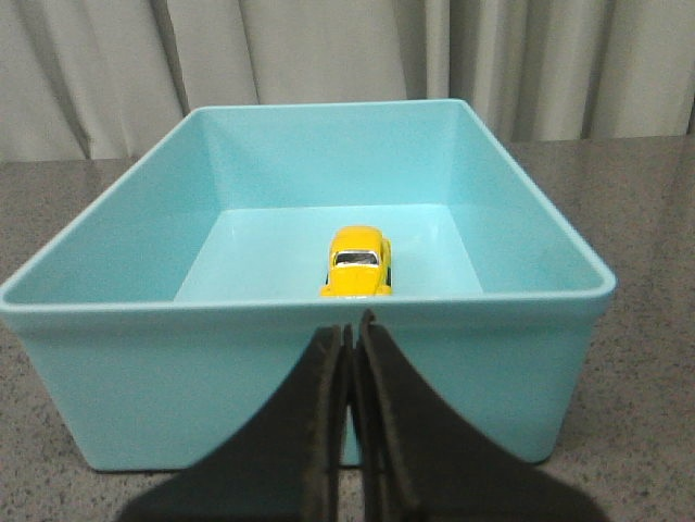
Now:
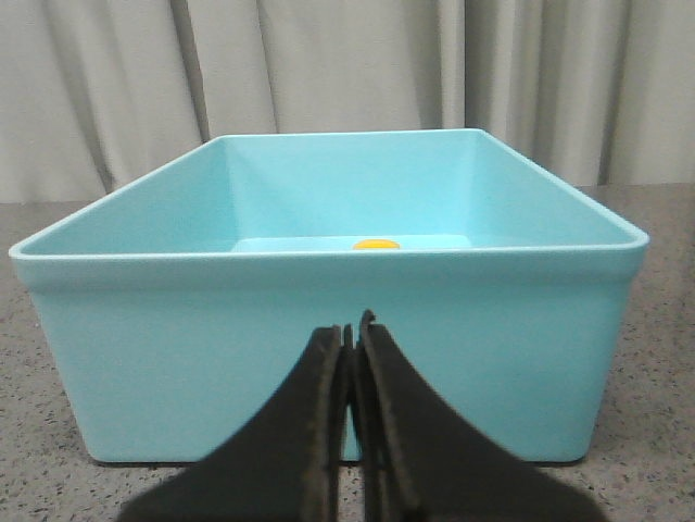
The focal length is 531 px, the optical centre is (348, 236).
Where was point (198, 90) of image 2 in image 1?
[170, 44]
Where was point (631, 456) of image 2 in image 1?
[591, 454]
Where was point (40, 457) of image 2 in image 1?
[41, 464]
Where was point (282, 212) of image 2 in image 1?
[264, 183]
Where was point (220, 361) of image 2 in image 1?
[208, 390]
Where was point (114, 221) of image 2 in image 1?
[94, 233]
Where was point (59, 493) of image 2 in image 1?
[62, 502]
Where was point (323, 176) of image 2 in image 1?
[304, 147]
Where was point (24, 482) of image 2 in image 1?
[28, 491]
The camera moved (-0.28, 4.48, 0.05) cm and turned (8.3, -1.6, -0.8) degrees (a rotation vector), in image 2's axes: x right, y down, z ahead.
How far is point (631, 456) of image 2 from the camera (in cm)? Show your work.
Same point in image 1: (591, 454)
Lens distortion: small
Without the rotation = (591, 454) rotated by (-8.3, 1.6, 0.8) degrees = (625, 558)
Shift in y = 558 - 456 = 102 px
Pixels from centre = 558 - 236 = 322 px
Depth = (focal length * move down - pixels from centre * move ahead) / shift = (531 * 4.48 - 322 * 0.05) / 102 = (2378.88 - 16.1) / 102 = 2362.78 / 102 = 23.2 cm
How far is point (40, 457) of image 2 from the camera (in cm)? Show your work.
Same point in image 1: (41, 464)
Lens distortion: small
Without the rotation = (41, 464) rotated by (-8.3, 1.6, 0.8) degrees = (34, 552)
Shift in y = 552 - 457 = 95 px
Pixels from centre = 552 - 236 = 316 px
Depth = (focal length * move down - pixels from centre * move ahead) / shift = (531 * 4.48 - 316 * 0.05) / 95 = (2378.88 - 15.8) / 95 = 2363.08 / 95 = 24.9 cm
